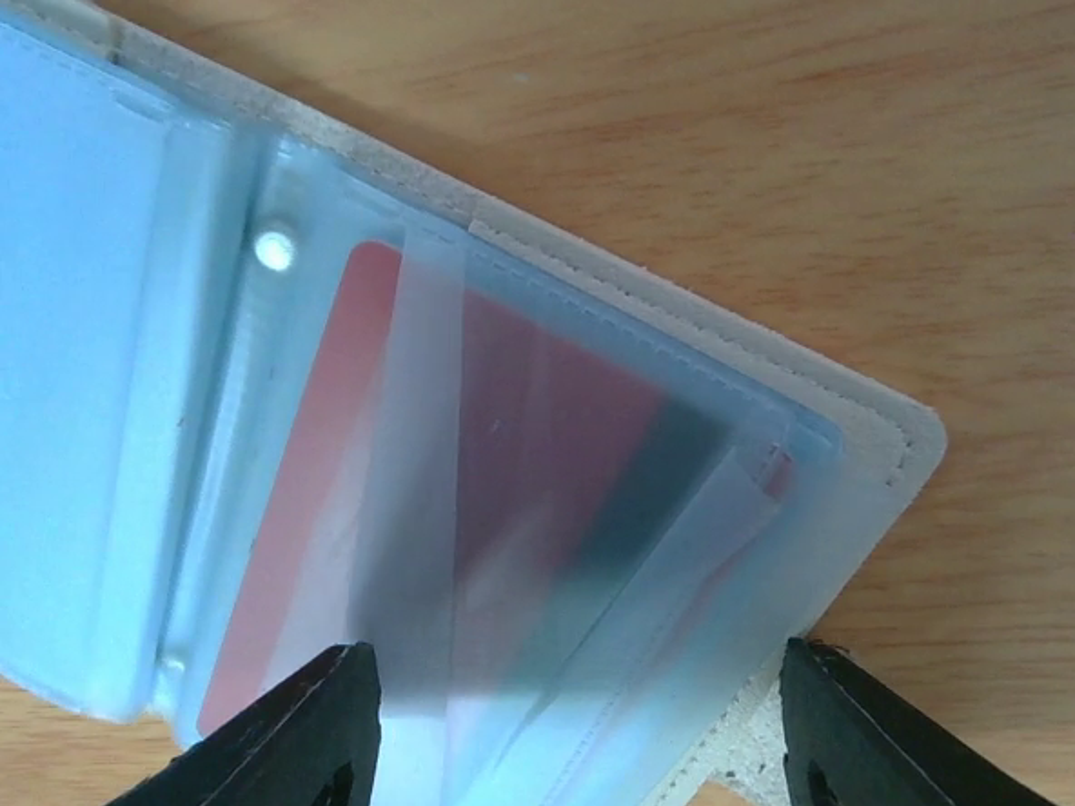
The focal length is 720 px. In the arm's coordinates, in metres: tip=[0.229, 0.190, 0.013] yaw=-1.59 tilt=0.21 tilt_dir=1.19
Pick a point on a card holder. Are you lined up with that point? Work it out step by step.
Card holder: pixel (373, 409)
Spot straight below the gripper: (580, 682)
Offset right in the image ≈ -0.026 m
Offset up in the image ≈ 0.038 m
Image right, in the arm's axes = (cos(yaw), sin(yaw)) = (cos(-1.59), sin(-1.59)) = (-0.019, -1.000)
Image up, in the arm's axes = (-sin(yaw), cos(yaw)) = (1.000, -0.019)
Move = offset right × image right + offset up × image up = -0.026 × (-0.019, -1.000) + 0.038 × (1.000, -0.019) = (0.038, 0.025) m
Goal = tip + move = (0.229, 0.190) + (0.038, 0.025) = (0.267, 0.215) m
Distance to move = √(0.038² + 0.025²) = 0.045 m
Lined up (within 0.02 m)? 0.045 ≥ 0.02, so no
